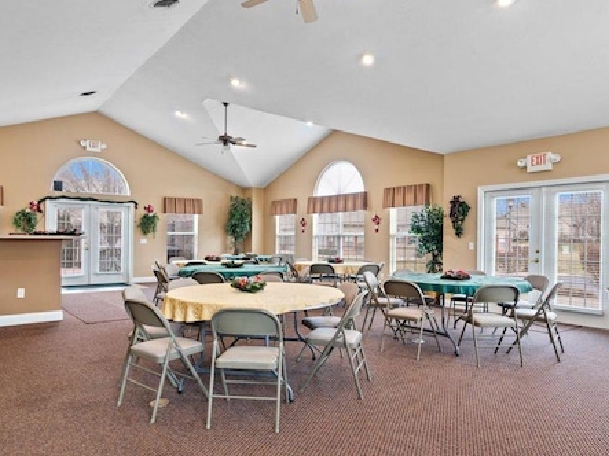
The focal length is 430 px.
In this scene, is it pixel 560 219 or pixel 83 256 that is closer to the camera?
pixel 560 219

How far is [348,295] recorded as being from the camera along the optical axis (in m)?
3.76

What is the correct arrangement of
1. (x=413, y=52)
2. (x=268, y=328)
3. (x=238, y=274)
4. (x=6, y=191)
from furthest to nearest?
(x=6, y=191)
(x=238, y=274)
(x=413, y=52)
(x=268, y=328)

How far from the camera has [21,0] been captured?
368cm

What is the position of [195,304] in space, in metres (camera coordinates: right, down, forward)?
(-0.75, 0.53, 2.99)

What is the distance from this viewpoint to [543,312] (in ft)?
14.1

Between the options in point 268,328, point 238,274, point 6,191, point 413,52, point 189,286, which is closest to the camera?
point 268,328

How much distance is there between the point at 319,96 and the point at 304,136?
3337 millimetres

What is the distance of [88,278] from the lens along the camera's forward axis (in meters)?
10.0

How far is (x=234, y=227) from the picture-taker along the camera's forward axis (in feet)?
38.1

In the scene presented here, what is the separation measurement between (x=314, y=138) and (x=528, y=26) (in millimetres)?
6083

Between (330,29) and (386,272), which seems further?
(386,272)

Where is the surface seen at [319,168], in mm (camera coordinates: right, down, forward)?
(356, -1404, 10150)

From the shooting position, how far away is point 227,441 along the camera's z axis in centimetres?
248

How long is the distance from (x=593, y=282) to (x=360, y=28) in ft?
14.5

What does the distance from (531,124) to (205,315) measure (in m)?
5.12

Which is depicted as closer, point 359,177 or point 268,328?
point 268,328

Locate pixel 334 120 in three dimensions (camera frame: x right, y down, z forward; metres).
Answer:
(0.49, -1.76, 7.05)

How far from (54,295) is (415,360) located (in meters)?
4.80

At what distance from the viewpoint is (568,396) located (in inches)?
127

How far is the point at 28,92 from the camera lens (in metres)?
6.69

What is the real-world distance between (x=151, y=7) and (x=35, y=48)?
151cm

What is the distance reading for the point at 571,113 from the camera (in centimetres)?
539
